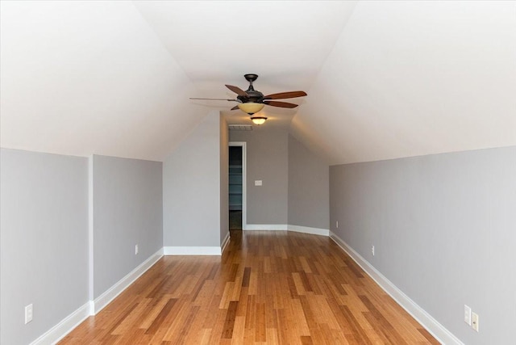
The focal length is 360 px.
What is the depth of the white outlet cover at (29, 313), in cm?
249.6
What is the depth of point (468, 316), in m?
2.468
